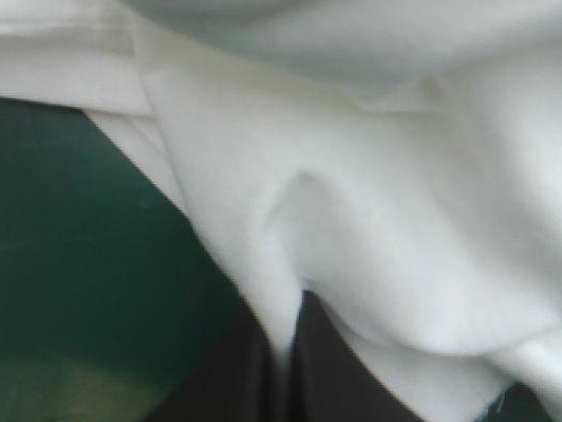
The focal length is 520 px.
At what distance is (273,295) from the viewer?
0.344 feet

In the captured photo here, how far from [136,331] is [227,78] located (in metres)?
0.061

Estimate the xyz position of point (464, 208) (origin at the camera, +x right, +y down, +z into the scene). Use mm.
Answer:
(36, 0, 102)

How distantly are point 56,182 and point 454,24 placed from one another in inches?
3.45

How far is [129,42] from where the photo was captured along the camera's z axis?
10.6cm

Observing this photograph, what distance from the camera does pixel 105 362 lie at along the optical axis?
0.120 m

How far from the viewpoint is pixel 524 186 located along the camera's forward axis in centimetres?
9.5

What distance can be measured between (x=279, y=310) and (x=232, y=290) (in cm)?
1.9

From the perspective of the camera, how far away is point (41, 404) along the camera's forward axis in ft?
0.391

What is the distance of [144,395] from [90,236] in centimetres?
3.8

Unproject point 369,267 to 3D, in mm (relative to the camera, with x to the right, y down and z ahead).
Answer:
(17, 11, 103)

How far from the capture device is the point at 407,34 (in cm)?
8.6

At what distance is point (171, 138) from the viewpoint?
0.346 feet

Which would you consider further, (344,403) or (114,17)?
(114,17)

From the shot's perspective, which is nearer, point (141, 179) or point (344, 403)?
point (344, 403)

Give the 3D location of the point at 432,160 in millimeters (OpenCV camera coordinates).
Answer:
(30, -10, 103)

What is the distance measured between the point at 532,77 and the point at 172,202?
0.077m

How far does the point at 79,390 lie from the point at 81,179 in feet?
0.156

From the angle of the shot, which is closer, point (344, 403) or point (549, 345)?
point (344, 403)

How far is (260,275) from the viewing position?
0.105m

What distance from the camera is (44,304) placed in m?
0.118
